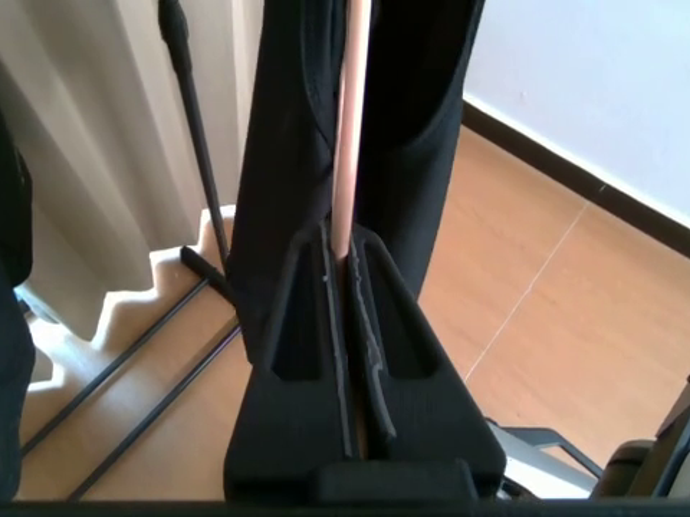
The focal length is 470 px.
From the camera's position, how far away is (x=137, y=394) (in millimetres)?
1097

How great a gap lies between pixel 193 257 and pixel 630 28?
4.047 ft

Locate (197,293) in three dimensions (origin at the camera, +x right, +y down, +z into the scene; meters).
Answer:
(-0.400, 0.095, 1.243)

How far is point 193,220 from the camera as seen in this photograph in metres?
1.225

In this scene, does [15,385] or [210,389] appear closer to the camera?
[15,385]

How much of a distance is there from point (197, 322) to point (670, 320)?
129.5 cm

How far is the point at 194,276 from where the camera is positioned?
1.268 meters

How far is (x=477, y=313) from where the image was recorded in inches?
52.10

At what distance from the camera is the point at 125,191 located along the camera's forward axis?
3.355ft

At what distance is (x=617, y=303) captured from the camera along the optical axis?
1.389 meters

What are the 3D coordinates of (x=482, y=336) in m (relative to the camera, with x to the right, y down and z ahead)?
(0.362, 0.209, 1.290)

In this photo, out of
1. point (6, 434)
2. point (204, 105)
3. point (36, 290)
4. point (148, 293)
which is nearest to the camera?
point (6, 434)

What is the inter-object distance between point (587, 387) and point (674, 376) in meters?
0.242

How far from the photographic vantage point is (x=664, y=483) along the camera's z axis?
32.0 centimetres

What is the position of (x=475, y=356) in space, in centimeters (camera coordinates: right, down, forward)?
(33.6, 25.7, 125.9)

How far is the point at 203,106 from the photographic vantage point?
1022mm

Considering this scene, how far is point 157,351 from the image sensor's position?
1154 mm

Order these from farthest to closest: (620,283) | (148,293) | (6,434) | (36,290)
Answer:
(620,283) > (148,293) > (36,290) > (6,434)

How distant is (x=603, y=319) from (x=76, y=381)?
1397 mm

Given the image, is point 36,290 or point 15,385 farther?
point 36,290

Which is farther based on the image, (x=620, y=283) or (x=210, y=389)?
(x=620, y=283)

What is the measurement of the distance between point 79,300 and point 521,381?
110.6 centimetres

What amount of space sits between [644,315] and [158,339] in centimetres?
132.6
